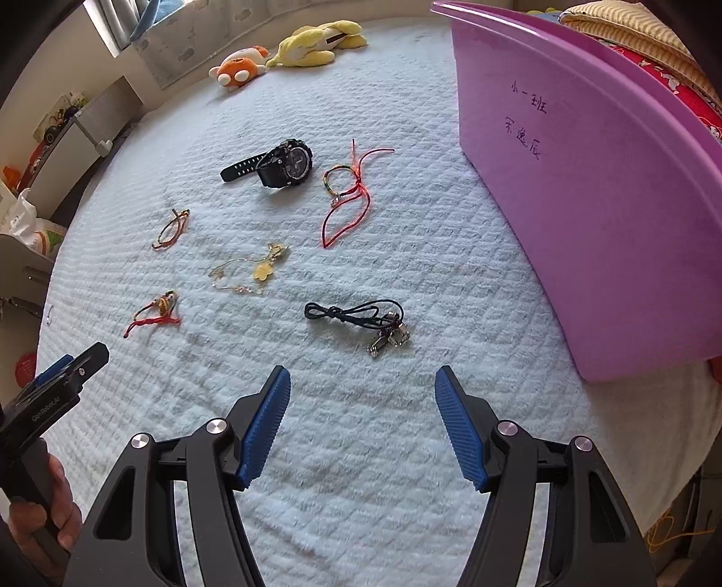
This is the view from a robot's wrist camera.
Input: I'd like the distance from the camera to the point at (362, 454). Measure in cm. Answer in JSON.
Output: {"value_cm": 17.6}
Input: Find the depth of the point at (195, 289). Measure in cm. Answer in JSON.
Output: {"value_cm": 25.3}
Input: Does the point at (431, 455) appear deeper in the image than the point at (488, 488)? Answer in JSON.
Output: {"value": true}
